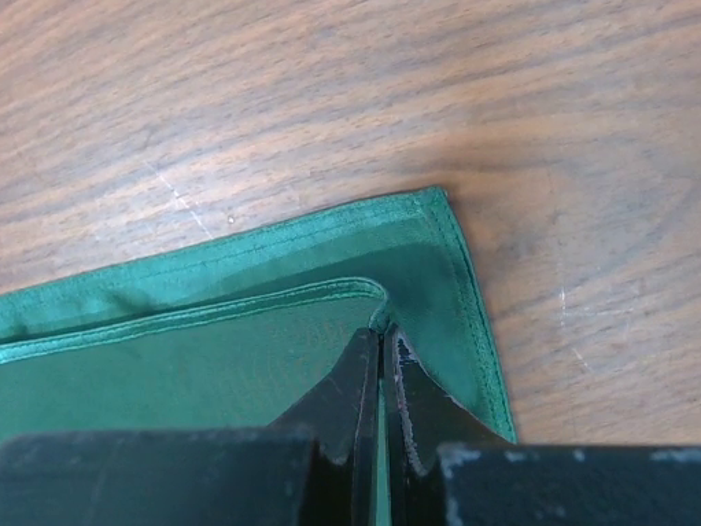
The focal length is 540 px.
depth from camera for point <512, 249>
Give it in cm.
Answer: 16.8 centimeters or so.
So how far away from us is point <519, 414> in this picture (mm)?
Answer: I'd say 183 millimeters.
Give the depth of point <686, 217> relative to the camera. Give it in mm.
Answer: Its depth is about 154 millimeters.
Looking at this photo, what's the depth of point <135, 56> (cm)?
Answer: It's about 17.7 centimeters away.
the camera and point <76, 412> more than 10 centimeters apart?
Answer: Yes
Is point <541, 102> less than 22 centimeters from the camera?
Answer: Yes
